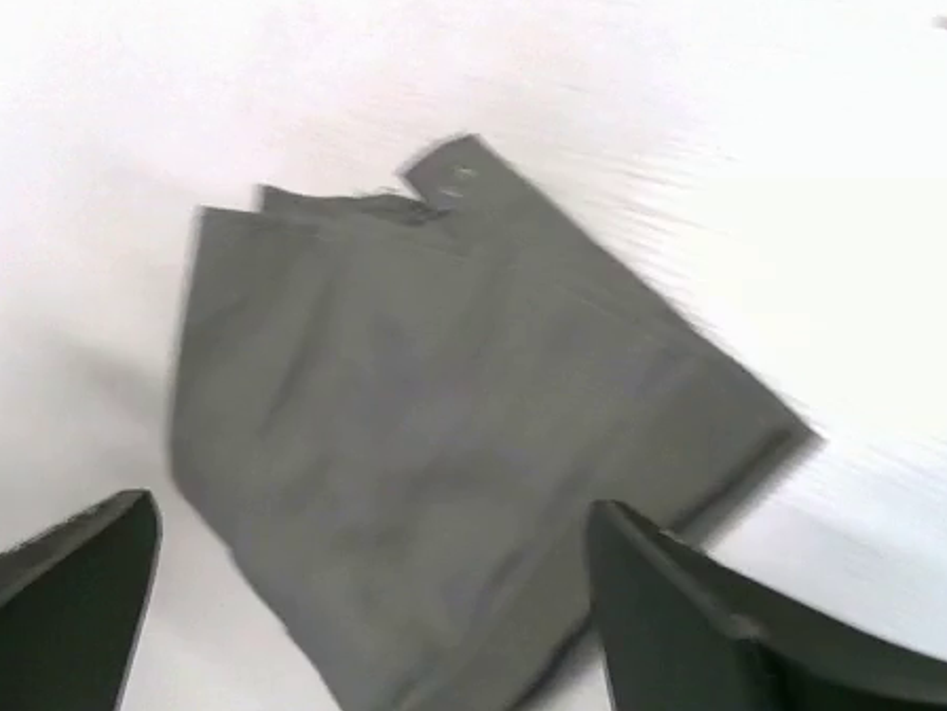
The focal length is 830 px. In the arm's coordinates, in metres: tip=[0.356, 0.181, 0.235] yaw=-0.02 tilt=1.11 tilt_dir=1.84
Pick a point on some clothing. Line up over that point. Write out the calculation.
Clothing: pixel (419, 377)
Where the gripper would land: (653, 537)
Offset right in the image: about -0.109 m
Offset up in the image: about 0.076 m
Image right, in the arm's axes = (cos(yaw), sin(yaw)) = (cos(-0.02), sin(-0.02)) = (1.000, -0.020)
Image up, in the arm's axes = (-sin(yaw), cos(yaw)) = (0.020, 1.000)
Move = offset right * image right + offset up * image up = -0.109 * (1.000, -0.020) + 0.076 * (0.020, 1.000) = (-0.107, 0.078) m
Goal = tip + move = (0.356, 0.181) + (-0.107, 0.078) = (0.249, 0.259) m
Length of the move = sqrt((-0.107)^2 + 0.078^2) = 0.132 m
Already lined up (within 0.02 m)? 0.132 >= 0.02, so no
